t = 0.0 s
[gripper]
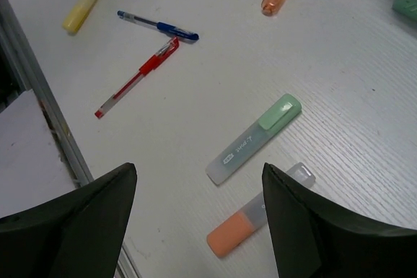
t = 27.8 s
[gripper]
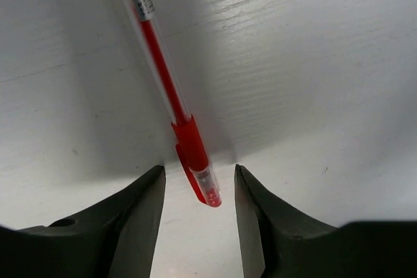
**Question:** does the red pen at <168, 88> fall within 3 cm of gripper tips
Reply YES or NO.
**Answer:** NO

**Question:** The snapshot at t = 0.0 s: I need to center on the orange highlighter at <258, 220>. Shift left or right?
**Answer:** Right, that's it.

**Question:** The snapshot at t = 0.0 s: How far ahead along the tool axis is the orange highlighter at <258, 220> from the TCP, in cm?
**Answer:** About 2.6 cm, forward only.

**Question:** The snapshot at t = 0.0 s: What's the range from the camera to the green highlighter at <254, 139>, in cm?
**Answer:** Around 28.5 cm.

